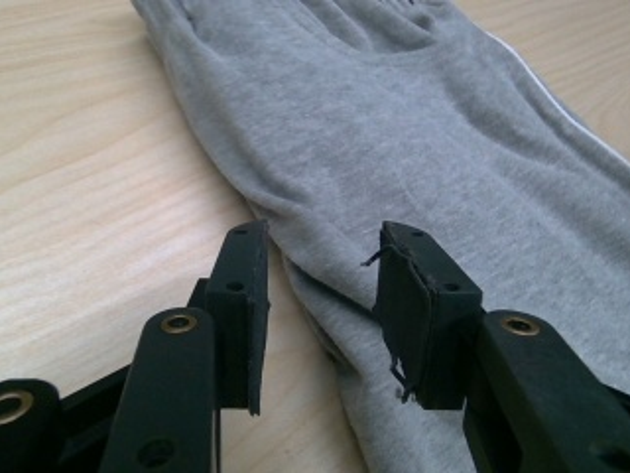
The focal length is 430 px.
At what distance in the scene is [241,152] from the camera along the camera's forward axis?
0.566 ft

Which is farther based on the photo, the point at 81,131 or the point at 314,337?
the point at 81,131

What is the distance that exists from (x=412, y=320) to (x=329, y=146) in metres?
0.11

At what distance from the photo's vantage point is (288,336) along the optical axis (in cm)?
14.6

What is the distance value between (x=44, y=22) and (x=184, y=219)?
0.13 meters

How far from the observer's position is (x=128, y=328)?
0.443ft

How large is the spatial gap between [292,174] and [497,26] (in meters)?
0.23

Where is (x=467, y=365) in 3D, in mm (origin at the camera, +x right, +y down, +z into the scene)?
(27, 23, 78)

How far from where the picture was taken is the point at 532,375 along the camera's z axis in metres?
0.06

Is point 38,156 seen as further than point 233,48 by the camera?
No

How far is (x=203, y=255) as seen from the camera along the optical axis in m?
0.16

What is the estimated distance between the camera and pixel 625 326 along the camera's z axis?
0.609ft

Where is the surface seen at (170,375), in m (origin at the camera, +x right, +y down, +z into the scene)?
(-0.021, 0.020, 0.059)

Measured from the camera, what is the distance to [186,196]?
0.17 meters

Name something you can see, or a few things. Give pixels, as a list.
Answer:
- grey shorts [424,148]

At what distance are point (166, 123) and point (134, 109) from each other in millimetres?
15

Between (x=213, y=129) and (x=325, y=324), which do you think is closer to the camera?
(x=325, y=324)

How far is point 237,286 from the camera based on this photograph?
7.8 centimetres
